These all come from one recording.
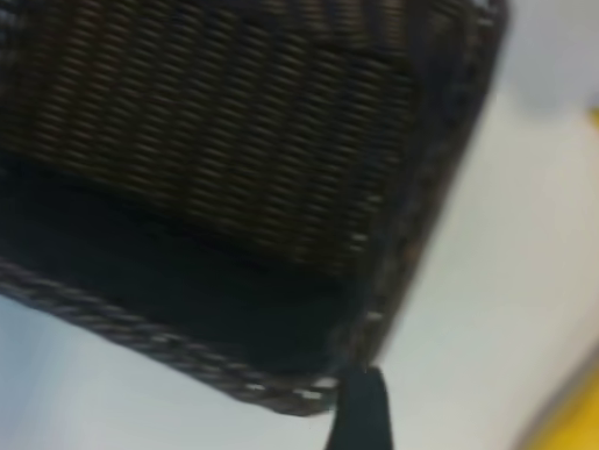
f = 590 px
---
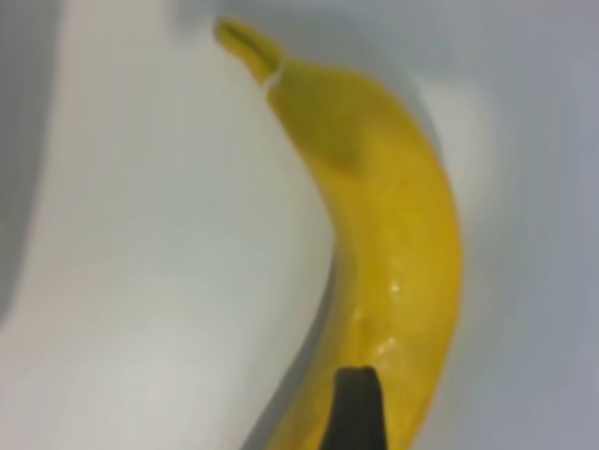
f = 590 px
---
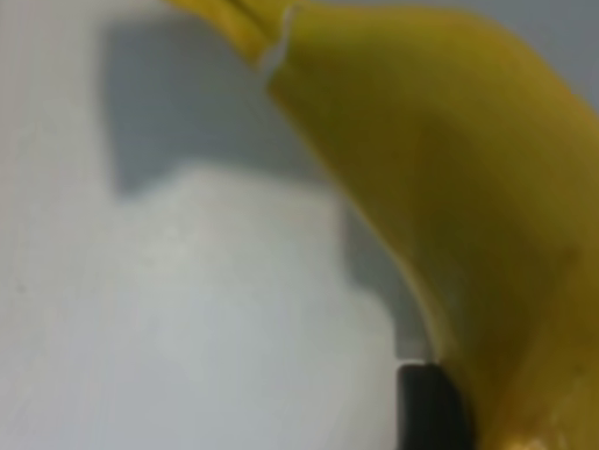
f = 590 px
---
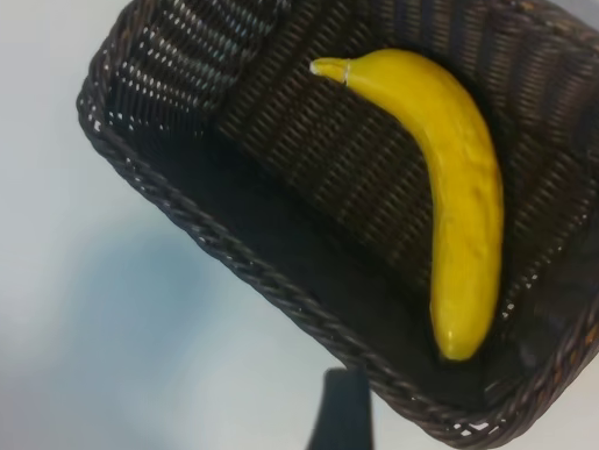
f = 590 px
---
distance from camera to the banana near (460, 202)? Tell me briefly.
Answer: 35.5 cm from the camera.
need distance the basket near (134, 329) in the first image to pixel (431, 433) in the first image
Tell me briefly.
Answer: 19.0 cm or so.
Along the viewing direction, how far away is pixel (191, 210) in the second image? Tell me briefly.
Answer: The camera is 21.5 cm from pixel (191, 210) in the second image.
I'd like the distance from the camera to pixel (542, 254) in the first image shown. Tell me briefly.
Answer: The camera is 34.0 cm from pixel (542, 254) in the first image shown.
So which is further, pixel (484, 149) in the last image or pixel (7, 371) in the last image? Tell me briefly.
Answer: It's pixel (7, 371) in the last image.
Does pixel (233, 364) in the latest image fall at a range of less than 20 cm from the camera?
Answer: no
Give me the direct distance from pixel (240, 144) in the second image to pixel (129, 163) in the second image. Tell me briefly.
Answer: approx 4.0 cm
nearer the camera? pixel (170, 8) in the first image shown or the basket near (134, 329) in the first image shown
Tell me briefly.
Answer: The basket near (134, 329) in the first image shown is the nearer one.
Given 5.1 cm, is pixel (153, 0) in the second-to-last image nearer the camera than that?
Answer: no
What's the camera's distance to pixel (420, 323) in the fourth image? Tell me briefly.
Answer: Maybe 36.9 cm.
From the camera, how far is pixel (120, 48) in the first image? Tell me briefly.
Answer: Roughly 35.5 cm from the viewpoint.
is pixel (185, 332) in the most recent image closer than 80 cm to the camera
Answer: yes
